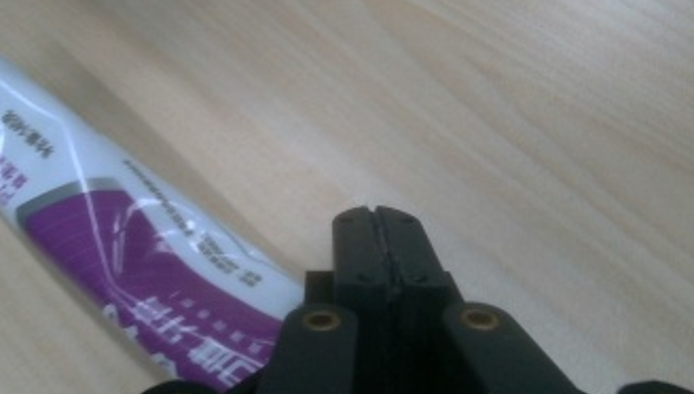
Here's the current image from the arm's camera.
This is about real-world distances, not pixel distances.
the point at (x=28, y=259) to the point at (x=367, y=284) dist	110 millimetres
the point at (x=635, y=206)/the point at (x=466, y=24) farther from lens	the point at (x=466, y=24)
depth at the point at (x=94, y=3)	168 millimetres
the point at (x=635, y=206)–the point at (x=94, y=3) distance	195 millimetres
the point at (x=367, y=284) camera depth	77 millimetres
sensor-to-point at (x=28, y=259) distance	130 millimetres
